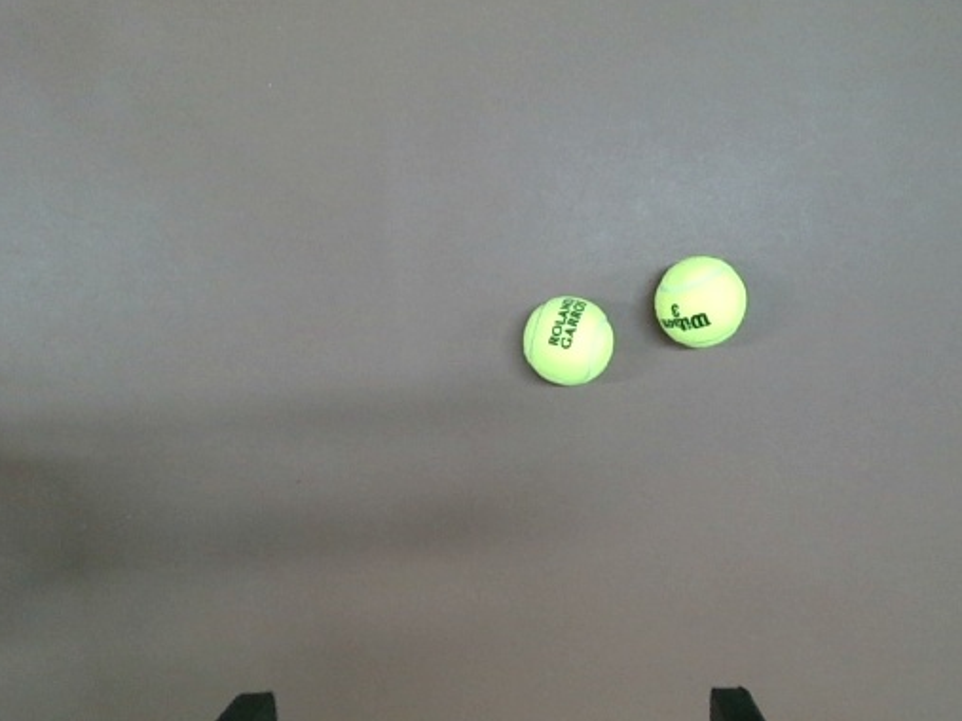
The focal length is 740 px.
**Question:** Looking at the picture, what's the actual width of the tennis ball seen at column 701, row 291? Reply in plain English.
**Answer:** Just about 6.6 centimetres.

